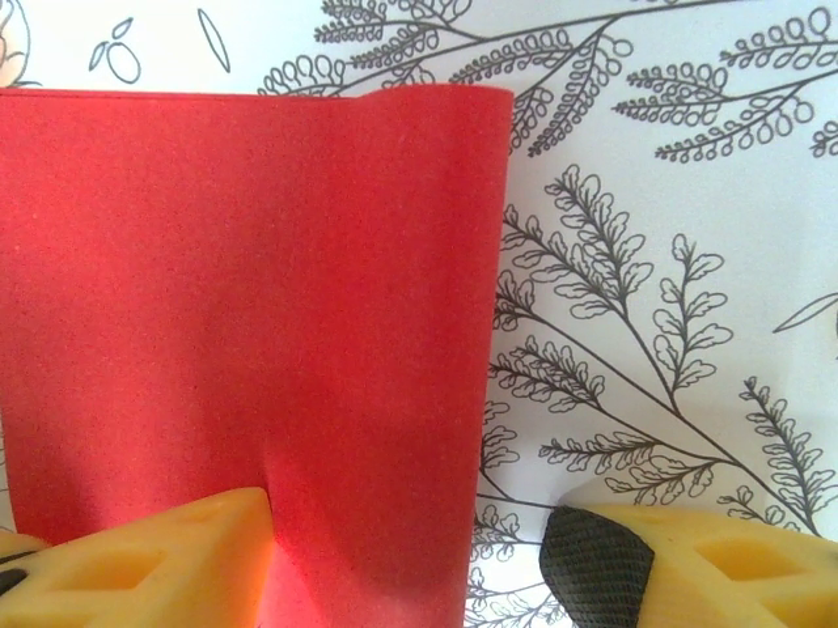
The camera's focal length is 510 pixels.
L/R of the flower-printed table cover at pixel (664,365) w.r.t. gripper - Right.
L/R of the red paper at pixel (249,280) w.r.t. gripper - Left.
